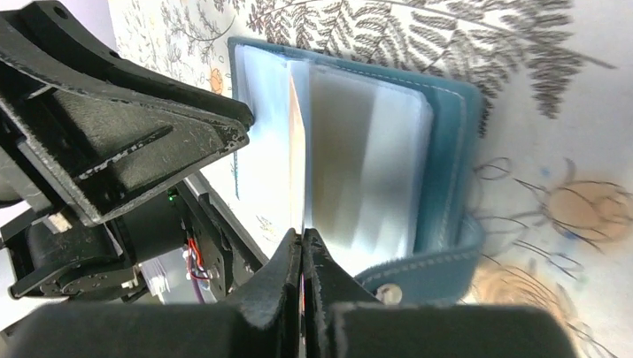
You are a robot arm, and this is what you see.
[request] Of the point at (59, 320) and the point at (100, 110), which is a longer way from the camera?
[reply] The point at (100, 110).
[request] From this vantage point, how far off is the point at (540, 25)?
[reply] 9.3 centimeters.
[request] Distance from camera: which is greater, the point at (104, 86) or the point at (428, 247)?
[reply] The point at (104, 86).
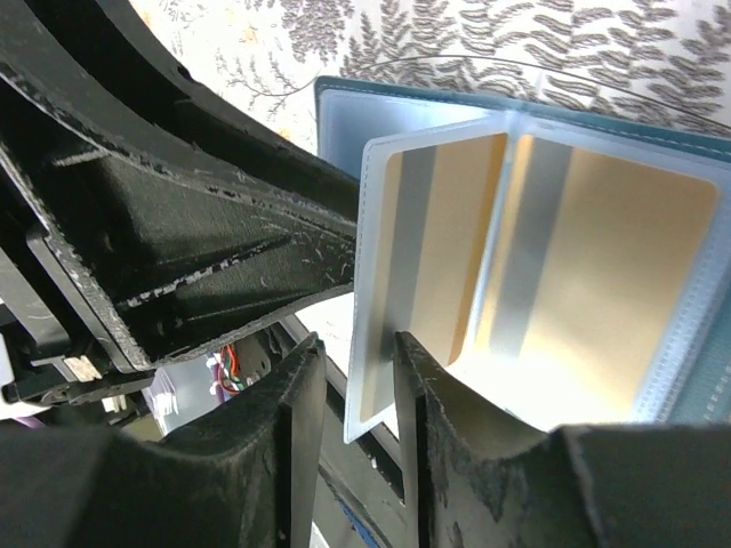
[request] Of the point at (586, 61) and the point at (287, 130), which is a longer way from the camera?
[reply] The point at (287, 130).
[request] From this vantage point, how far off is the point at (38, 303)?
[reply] 12.7 centimeters.
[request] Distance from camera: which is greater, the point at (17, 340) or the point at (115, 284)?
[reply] The point at (17, 340).
